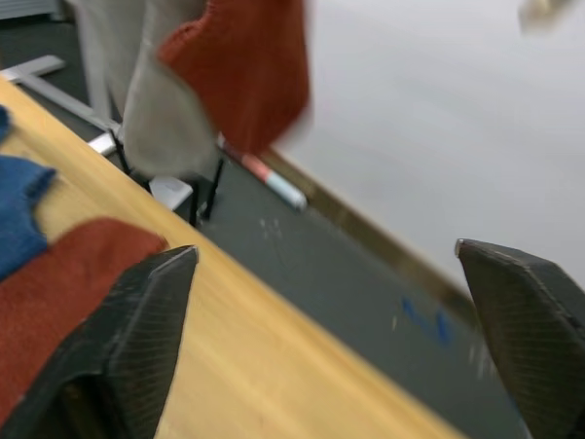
**Question:** The surface at (127,313) and the surface at (406,427): which one is nearer to the camera?
**Answer:** surface at (127,313)

**Question:** The surface at (492,287) and the surface at (131,359): which one is nearer to the camera?
**Answer:** surface at (131,359)

**Question:** The surface at (138,376) and the surface at (91,259): which one is nearer to the camera?
**Answer:** surface at (138,376)

**Question:** What is the distance between the camera and the surface at (61,239)? Use cm. Just the number.
**Answer:** 22.5

**Question:** Estimate the distance that separates the surface at (91,259) and the surface at (61,239). Use cm. Just the number.
**Answer:** 2.3

